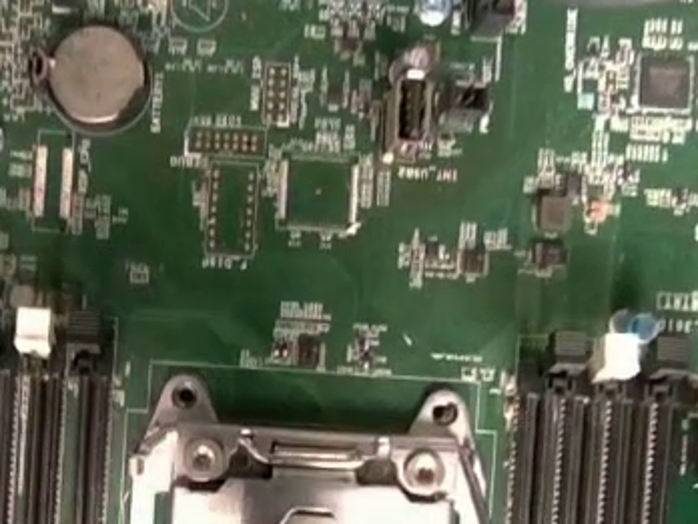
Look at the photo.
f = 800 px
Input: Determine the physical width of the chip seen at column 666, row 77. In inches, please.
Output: 0.5 in
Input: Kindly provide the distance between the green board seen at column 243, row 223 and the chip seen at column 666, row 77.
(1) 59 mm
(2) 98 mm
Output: 2
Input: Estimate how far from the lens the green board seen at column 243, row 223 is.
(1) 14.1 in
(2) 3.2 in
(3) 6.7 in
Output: 3
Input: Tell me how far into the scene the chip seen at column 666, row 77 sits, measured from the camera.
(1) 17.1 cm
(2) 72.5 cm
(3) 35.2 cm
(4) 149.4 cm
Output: 1
